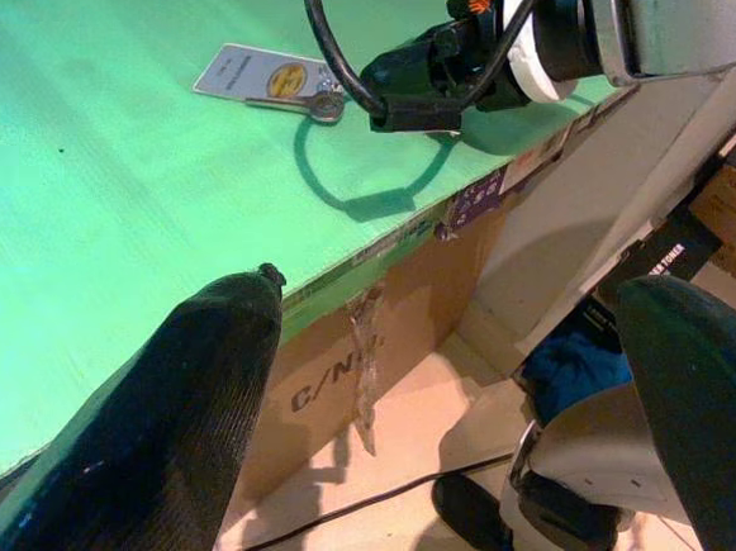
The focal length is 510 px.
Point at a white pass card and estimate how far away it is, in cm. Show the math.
Position in the image: (257, 71)
Edge pixels: (208, 66), (334, 90)
Size in the image = √((334 - 208)² + (90 - 66)²) = 128 px
Physical size ≈ 7.9 cm
Distance = focal length · physical size / size in the image = 510 · 7.9 / 128 = 31.5 cm
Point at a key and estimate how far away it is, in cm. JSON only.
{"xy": [308, 103], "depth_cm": 30.0}
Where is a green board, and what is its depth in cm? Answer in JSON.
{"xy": [138, 158], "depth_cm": 26.1}
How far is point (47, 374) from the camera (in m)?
0.193
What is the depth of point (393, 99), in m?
0.197
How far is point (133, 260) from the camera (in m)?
0.227
